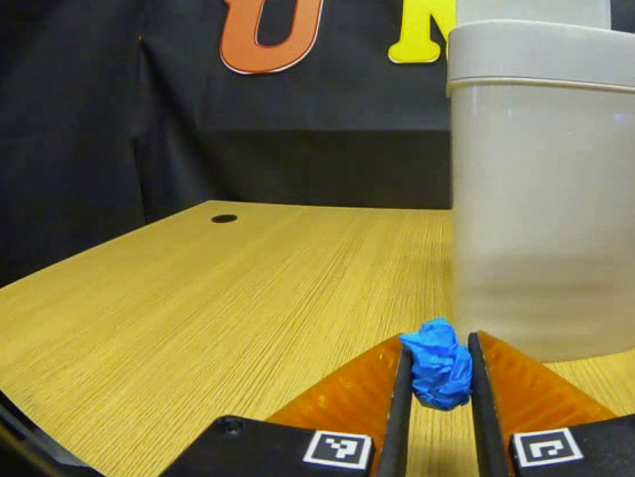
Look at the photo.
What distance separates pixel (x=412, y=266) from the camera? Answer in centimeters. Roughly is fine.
about 46 centimeters

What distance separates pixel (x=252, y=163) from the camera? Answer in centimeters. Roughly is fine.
about 79 centimeters

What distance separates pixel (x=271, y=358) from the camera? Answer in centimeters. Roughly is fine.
about 31 centimeters

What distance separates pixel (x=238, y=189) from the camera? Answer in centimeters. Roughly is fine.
about 84 centimeters

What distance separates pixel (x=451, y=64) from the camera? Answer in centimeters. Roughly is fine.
about 19 centimeters

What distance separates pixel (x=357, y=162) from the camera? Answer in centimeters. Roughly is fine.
about 70 centimeters

